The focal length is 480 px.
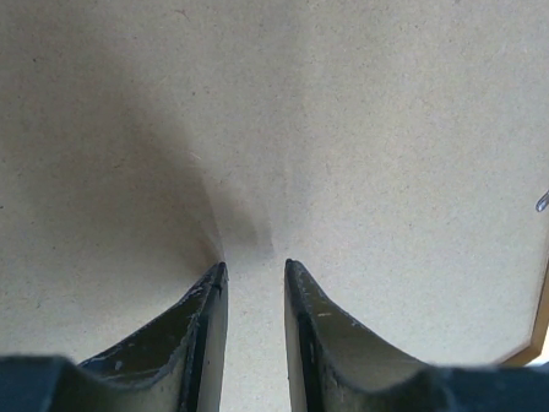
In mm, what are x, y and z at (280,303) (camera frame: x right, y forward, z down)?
(2, 173, 35)

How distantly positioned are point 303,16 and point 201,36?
1.08 inches

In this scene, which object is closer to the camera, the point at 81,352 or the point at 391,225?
the point at 81,352

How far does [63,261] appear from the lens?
126 millimetres

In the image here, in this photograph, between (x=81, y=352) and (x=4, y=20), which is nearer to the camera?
(x=4, y=20)

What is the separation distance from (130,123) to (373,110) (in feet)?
0.24

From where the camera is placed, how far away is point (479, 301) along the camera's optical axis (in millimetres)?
235

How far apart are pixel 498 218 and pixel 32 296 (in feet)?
0.59

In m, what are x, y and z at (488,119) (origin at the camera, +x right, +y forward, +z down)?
(0.077, 0.175, -0.031)

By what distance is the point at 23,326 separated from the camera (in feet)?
0.43

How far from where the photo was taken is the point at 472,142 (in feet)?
0.58

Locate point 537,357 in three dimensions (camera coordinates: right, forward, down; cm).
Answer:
(15.7, 28.9, 9.1)

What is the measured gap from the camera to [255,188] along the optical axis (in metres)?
0.14

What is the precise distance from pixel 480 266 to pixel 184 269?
143 mm

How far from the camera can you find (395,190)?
6.68 inches

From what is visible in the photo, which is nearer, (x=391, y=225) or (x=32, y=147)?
(x=32, y=147)

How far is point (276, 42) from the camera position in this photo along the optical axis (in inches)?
4.85

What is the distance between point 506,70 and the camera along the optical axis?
0.17 m

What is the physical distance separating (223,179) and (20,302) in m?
0.06

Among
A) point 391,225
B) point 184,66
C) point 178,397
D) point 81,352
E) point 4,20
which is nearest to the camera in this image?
point 178,397

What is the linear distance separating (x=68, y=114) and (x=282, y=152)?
59 mm

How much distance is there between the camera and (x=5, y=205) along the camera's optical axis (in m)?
0.11

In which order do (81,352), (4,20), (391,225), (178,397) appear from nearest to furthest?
(178,397) < (4,20) < (81,352) < (391,225)
